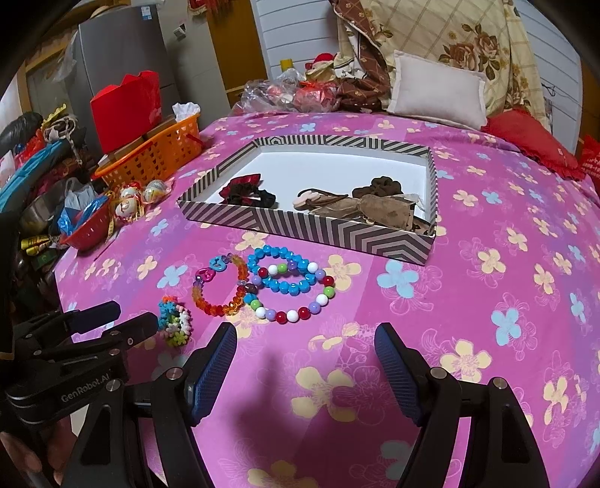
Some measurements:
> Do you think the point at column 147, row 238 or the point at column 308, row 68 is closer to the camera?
the point at column 147, row 238
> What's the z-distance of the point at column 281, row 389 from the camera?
14.7 cm
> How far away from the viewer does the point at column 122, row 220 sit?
35.4 cm
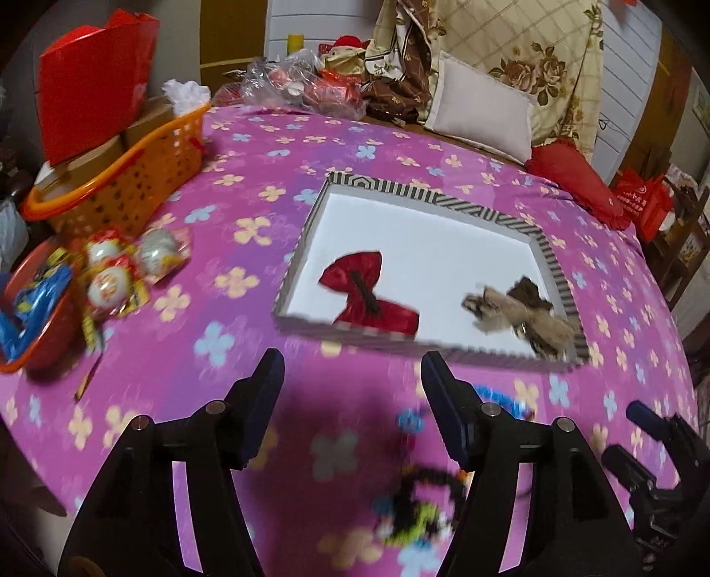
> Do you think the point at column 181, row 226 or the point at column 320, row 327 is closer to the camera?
the point at column 320, row 327
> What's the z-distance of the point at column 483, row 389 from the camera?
21.2 cm
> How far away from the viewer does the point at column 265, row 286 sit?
26.1 cm
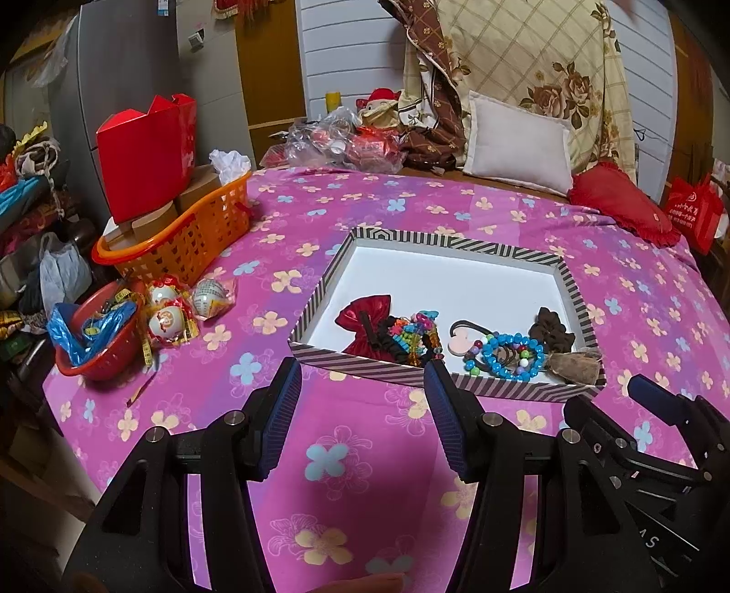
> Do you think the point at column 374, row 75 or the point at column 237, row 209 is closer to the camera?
the point at column 237, row 209
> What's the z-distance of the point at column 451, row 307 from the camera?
33.2 cm
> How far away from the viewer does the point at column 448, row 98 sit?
76.1 cm
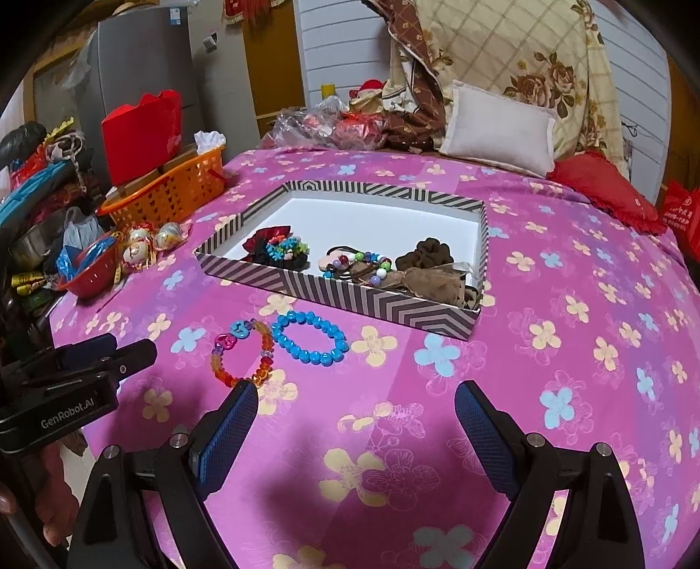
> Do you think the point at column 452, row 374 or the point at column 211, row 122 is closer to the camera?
the point at column 452, row 374
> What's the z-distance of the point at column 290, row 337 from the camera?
23.6 cm
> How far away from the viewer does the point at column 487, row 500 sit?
12.6 cm
